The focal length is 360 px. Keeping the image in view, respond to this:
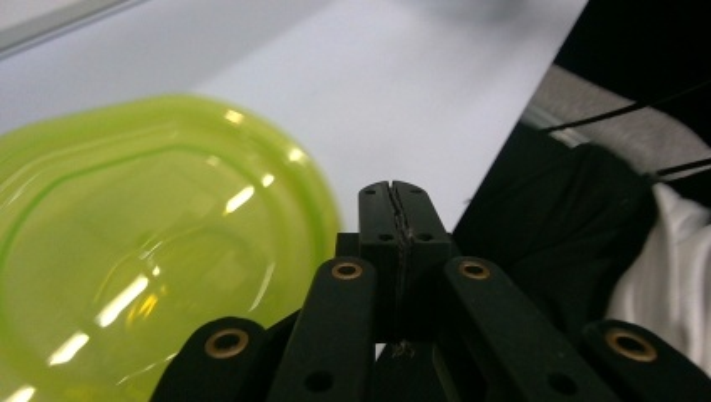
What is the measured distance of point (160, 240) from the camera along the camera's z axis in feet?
0.496

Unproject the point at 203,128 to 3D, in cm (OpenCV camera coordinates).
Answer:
(-7.9, -3.8, 19.0)

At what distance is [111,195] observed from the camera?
0.527ft

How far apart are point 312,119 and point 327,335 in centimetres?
17.0

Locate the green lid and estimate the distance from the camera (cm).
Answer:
[143,252], 14.5 cm

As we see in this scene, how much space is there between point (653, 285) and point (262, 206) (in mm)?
244

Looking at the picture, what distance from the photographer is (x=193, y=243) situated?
0.507 ft

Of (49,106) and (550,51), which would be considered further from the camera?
(550,51)

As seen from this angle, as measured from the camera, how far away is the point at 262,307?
14.3 cm

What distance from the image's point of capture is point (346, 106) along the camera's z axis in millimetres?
221

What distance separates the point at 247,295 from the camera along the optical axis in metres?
0.144

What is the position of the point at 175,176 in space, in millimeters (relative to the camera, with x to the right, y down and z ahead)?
(-85, -11, 172)

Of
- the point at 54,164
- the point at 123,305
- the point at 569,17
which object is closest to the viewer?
the point at 123,305

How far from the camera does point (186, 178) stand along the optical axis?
6.80 inches

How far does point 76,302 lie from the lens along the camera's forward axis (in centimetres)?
12.3

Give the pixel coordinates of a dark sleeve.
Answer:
(554, 243)

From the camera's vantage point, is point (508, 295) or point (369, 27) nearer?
point (508, 295)

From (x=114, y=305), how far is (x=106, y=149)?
0.084m

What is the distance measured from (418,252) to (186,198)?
12.8 centimetres
